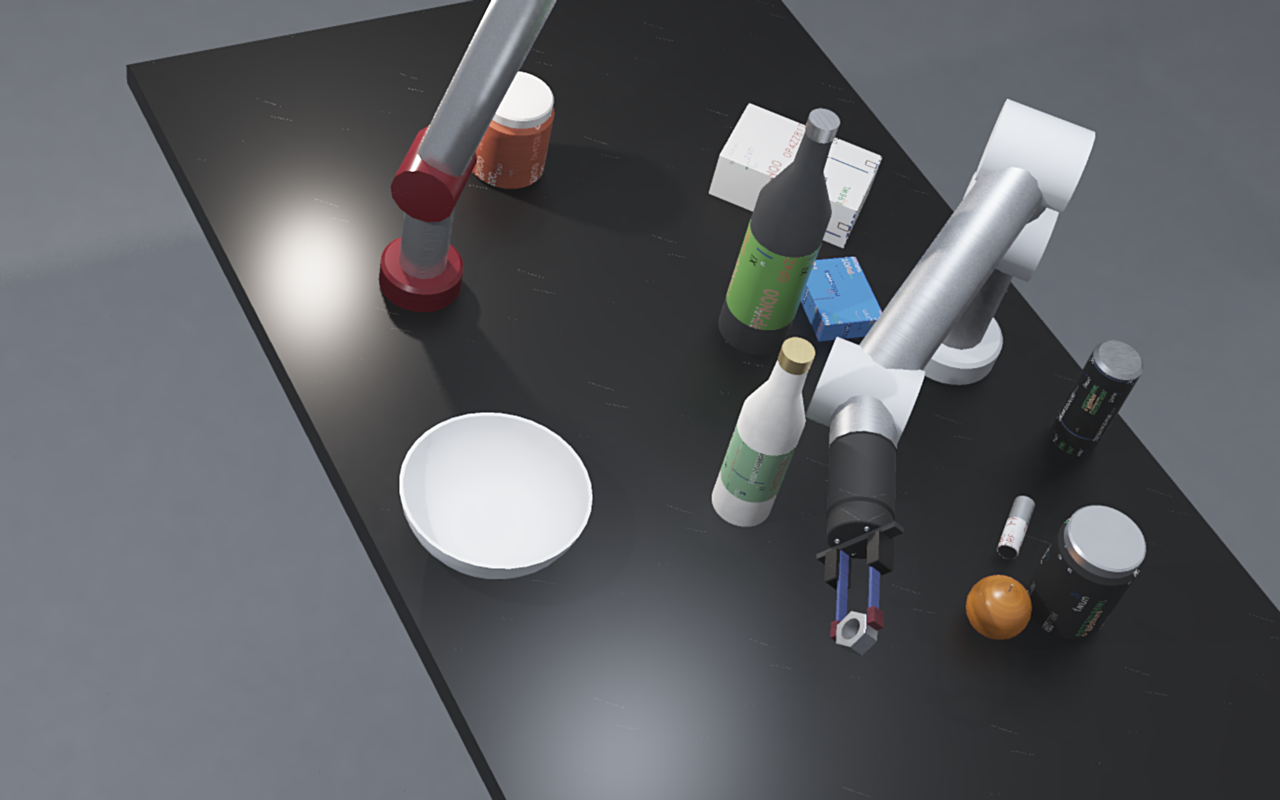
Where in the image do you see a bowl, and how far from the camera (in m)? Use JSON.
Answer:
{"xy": [494, 495], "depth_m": 1.764}

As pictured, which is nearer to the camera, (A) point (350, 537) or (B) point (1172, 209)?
(A) point (350, 537)

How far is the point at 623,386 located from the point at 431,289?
221 mm

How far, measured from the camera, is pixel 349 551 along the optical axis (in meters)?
2.676

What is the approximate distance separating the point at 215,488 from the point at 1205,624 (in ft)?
4.853

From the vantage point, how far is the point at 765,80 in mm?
2247

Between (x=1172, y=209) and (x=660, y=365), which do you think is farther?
(x=1172, y=209)

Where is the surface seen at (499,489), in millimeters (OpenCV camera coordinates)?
(-135, 86, 1768)

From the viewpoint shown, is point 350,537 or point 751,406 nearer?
point 751,406

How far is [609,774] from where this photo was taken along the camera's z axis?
1601mm

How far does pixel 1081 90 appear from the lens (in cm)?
370.1

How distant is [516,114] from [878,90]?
1.748 m

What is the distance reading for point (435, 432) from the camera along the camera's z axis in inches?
67.87

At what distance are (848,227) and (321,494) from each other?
3.391 feet

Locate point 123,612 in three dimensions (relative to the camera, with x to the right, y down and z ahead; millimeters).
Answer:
(-716, 295, 2544)

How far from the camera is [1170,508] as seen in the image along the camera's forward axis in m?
1.920

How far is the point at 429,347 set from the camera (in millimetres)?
1875

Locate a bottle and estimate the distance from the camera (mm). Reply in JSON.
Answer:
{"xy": [781, 245], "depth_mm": 1828}

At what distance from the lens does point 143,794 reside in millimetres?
2379
